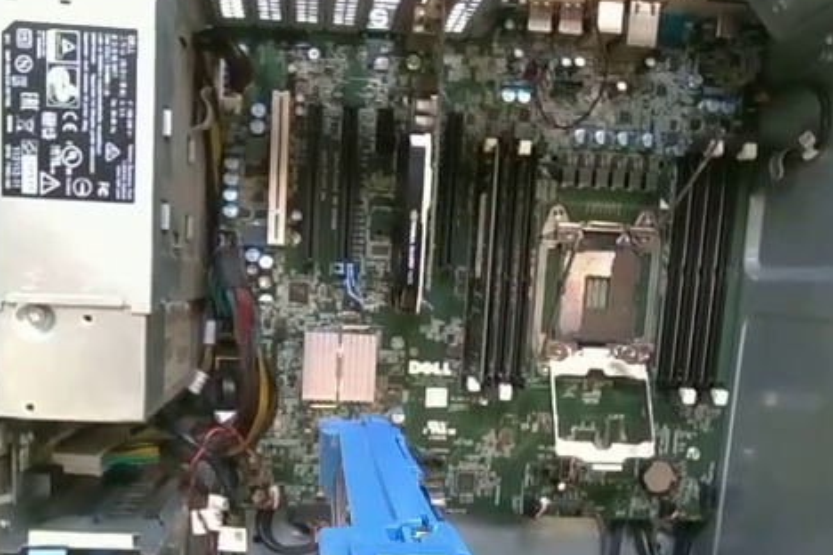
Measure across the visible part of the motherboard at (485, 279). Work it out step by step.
Physical size ≈ 29.4 cm
Edges: (481, 512), (490, 34)
Apparent size = √((490 - 481)² + (512 - 34)²) = 478 px
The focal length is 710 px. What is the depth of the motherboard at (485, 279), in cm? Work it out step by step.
Distance from the camera = focal length · physical size / apparent size = 710 · 29.4 / 478 = 43.7 cm
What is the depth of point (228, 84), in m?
0.395
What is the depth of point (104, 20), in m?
0.266
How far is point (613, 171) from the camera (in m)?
0.427
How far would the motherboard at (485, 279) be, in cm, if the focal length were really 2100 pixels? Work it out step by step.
Distance from the camera = focal length · physical size / apparent size = 2100 · 29.4 / 478 = 129.2 cm
